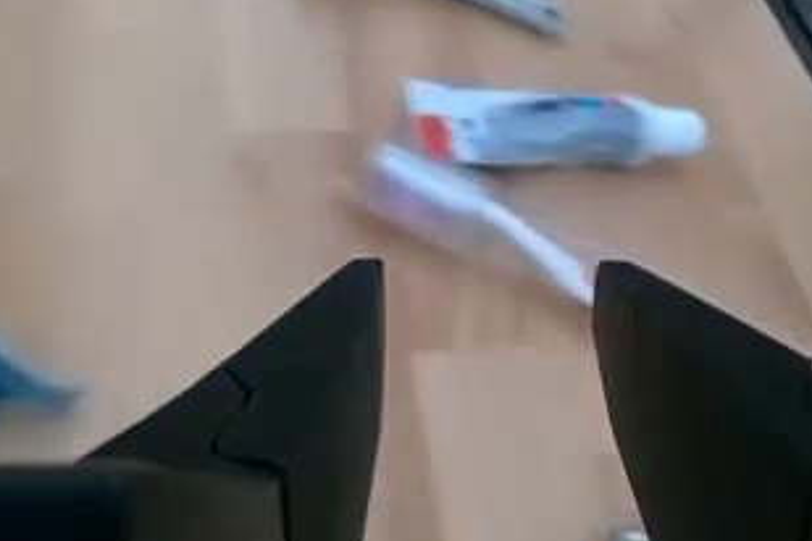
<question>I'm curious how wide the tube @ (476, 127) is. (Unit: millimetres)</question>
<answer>roughly 24 mm</answer>
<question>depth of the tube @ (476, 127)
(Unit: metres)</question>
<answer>roughly 0.280 m</answer>
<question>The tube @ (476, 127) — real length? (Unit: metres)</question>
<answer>roughly 0.103 m</answer>
